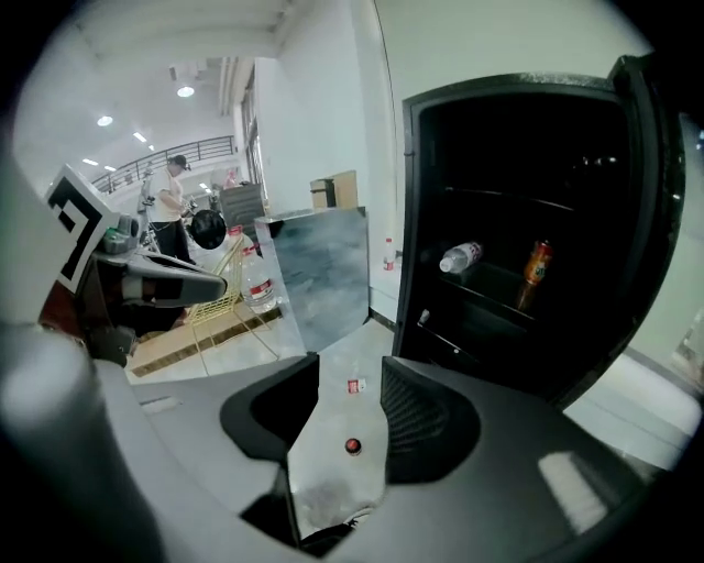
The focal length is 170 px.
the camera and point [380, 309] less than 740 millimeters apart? no
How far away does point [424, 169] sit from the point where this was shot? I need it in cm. 25.2 centimeters
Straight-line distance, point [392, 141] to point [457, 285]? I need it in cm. 91.3 centimeters
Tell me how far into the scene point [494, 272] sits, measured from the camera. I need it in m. 0.410 meters
